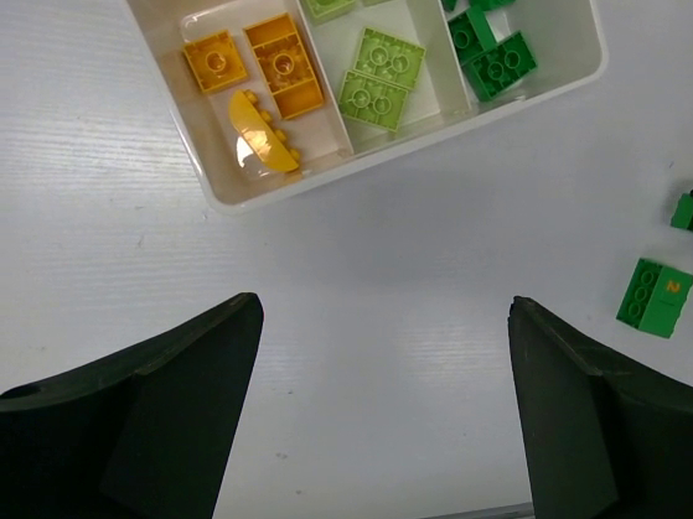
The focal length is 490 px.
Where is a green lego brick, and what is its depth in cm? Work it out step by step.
Location: (657, 294)
Edges: (642, 331), (668, 267)
Span in pixels = sqrt((668 - 642)^2 + (331 - 267)^2) = 69 px
Physical span ≈ 6.3 cm
Distance = focal length * physical span / span in pixels = 490 * 6.3 / 69 = 44.7 cm
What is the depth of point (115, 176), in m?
0.35
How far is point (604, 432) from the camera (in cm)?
7.2
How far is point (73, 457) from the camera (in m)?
0.07
